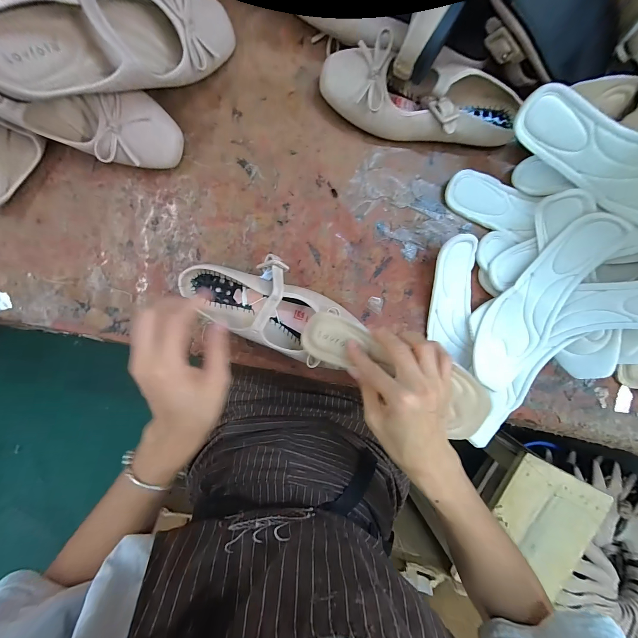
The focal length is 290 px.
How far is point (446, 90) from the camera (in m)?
0.316
